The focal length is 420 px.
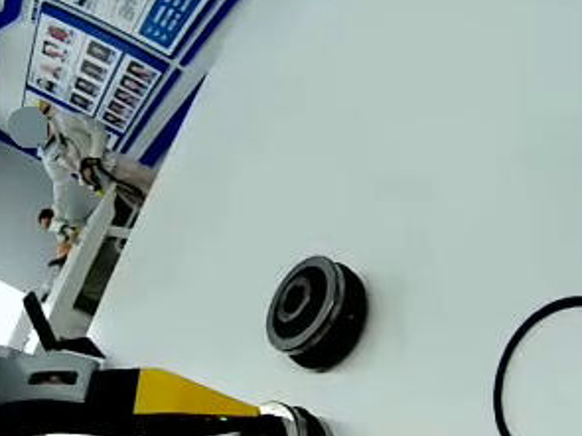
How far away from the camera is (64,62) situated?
9.057ft

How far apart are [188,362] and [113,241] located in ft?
6.660

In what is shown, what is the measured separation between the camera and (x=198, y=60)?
8.863 feet

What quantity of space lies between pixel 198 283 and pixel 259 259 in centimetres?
8.5

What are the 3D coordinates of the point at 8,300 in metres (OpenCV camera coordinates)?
(-2.728, 0.760, 3.331)

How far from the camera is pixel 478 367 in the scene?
107 millimetres

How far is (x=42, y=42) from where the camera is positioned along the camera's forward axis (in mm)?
2592

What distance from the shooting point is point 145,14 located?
238.7 centimetres

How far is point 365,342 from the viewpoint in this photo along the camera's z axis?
149mm

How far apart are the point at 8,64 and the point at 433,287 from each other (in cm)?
380.3

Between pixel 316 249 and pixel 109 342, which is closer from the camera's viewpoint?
pixel 316 249

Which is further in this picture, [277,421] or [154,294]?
[154,294]

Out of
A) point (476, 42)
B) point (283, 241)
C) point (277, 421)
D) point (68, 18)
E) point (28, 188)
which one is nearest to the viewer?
point (277, 421)

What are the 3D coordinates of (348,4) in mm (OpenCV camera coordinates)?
(66, -208, 371)

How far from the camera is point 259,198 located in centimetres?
30.4

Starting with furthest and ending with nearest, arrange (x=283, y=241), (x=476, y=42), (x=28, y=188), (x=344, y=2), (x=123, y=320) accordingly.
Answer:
1. (x=28, y=188)
2. (x=123, y=320)
3. (x=344, y=2)
4. (x=283, y=241)
5. (x=476, y=42)

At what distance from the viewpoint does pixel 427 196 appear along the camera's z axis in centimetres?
16.4

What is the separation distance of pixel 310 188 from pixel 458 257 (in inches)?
4.94

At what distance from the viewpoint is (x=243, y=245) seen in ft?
0.936

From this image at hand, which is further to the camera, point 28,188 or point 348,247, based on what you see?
point 28,188

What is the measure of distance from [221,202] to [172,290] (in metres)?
0.092

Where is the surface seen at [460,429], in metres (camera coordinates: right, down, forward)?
(0.051, 0.055, 0.100)

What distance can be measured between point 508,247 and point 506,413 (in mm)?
51
